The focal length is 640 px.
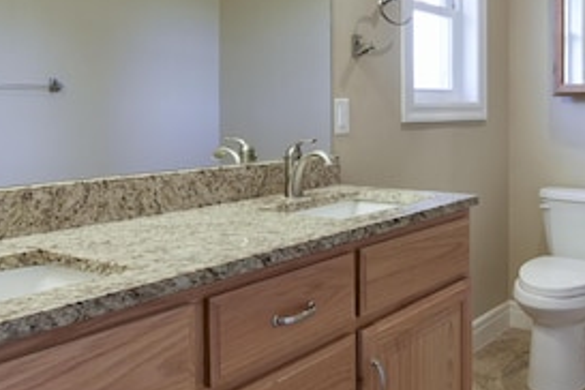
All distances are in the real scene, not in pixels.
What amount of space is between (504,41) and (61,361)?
102 inches

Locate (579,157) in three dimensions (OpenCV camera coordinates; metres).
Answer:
(1.35, -0.17, 2.79)

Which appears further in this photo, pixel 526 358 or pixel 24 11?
pixel 526 358

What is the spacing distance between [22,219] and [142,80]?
46 centimetres

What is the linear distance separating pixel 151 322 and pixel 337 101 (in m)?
1.25

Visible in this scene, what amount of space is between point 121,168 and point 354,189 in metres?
0.72

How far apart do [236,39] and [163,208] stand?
0.54 m

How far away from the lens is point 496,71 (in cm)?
290

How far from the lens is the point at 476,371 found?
8.75 ft

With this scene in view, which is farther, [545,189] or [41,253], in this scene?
[545,189]

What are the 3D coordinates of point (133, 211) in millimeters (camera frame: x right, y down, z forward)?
(-360, 30, 1662)

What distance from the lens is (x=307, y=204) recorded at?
6.20 ft

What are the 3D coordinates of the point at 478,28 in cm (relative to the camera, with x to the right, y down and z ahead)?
(85, -76, 276)

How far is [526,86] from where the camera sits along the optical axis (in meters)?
2.94

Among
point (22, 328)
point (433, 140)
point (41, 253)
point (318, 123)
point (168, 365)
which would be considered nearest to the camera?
point (22, 328)

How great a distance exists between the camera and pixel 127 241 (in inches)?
54.2

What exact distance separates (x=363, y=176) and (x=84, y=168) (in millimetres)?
972

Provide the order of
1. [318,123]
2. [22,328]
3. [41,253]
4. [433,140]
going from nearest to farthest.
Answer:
[22,328] < [41,253] < [318,123] < [433,140]

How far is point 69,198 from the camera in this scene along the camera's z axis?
1549mm

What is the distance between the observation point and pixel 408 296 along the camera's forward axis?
5.03 ft

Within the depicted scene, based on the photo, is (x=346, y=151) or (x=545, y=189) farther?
(x=545, y=189)

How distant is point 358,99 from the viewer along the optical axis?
2204 millimetres

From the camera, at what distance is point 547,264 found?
2.53m
